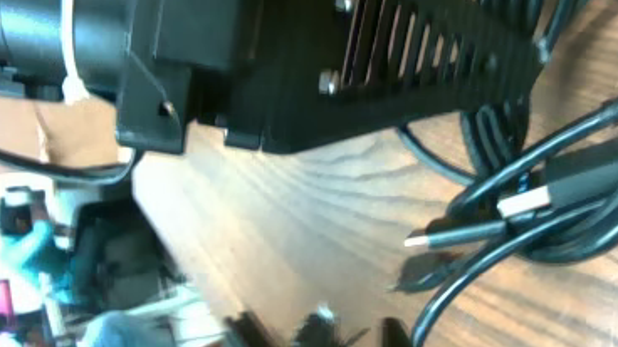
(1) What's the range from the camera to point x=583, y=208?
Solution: 133 mm
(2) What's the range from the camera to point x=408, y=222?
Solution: 263 mm
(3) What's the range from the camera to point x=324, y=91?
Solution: 137 mm
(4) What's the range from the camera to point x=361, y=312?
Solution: 314 mm
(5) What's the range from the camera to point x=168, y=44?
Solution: 103 mm
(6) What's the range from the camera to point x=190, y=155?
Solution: 563 mm
